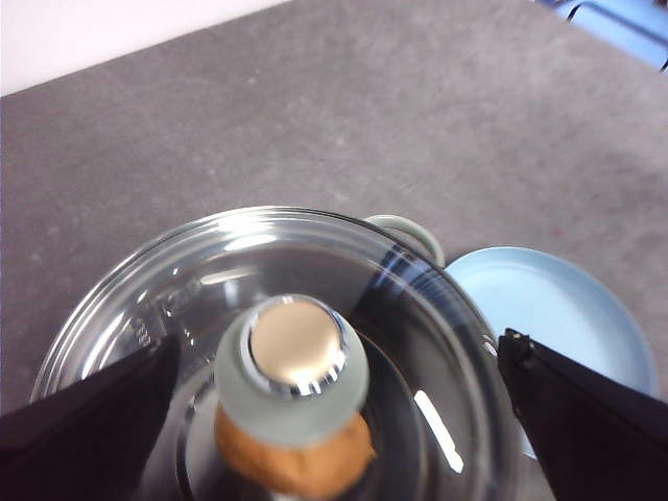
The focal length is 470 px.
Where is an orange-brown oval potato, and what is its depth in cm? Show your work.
Location: (320, 470)
Edge pixels: (218, 449), (372, 457)
Size in pixels = sqrt((372 - 218)^2 + (457 - 449)^2) = 154 px
True size ≈ 9.2 cm
Distance = focal length * true size / size in pixels = 470 * 9.2 / 154 = 28.1 cm
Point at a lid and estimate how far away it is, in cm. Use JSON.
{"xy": [425, 422], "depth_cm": 30.6}
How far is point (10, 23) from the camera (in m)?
0.50
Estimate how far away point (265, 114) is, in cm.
57.5
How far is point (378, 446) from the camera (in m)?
0.32
